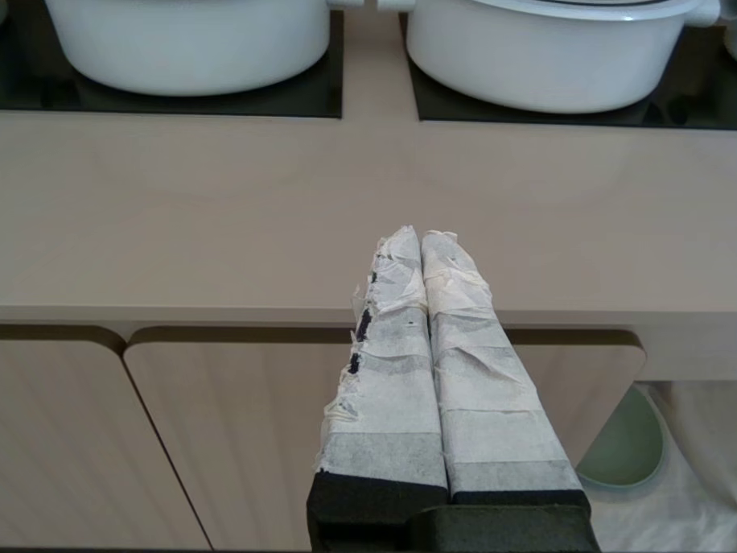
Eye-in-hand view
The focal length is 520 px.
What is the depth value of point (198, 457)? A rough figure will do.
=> 50 centimetres
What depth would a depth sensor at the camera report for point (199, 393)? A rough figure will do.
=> 42 centimetres
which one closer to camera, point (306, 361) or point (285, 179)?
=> Point (306, 361)
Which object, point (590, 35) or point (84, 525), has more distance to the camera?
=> Point (84, 525)
